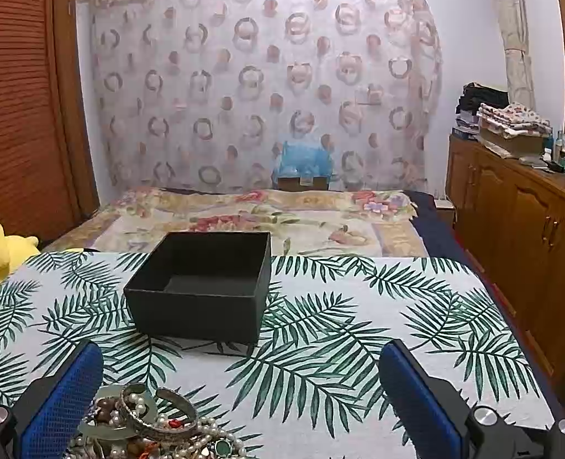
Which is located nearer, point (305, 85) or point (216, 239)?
point (216, 239)

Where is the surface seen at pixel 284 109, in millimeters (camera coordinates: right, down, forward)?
(27, -760, 2073)

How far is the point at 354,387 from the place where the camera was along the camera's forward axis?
0.26 m

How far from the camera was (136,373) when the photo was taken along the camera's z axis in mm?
268

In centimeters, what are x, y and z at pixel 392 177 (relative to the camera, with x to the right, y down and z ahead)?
(72.6, -34.7, 214.3)

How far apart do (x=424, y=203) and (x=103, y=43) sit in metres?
2.24

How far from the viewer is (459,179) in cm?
195.1

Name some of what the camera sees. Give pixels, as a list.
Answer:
- black box (202, 286)

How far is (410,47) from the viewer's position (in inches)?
71.58

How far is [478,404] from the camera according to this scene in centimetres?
22.5

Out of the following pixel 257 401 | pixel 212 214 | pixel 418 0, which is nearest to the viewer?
pixel 257 401

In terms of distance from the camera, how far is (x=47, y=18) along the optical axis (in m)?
0.96

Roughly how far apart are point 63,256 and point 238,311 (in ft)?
1.20

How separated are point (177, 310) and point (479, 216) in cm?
185.4

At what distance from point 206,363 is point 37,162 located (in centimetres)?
123.9

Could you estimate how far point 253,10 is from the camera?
1.81 meters

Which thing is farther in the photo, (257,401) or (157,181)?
(157,181)

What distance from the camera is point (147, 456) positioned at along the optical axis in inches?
7.02
